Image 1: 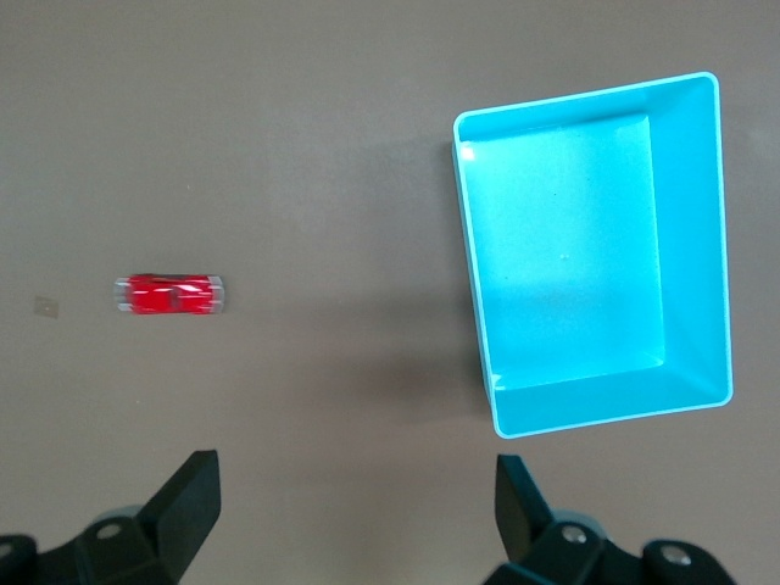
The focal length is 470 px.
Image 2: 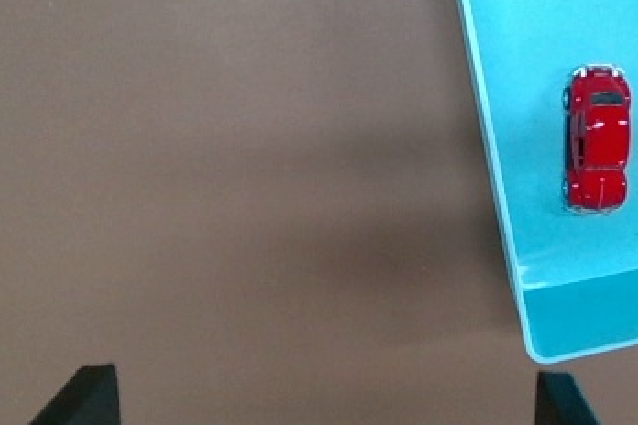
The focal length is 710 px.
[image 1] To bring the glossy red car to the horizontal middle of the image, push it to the right.
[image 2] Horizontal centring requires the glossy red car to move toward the left.
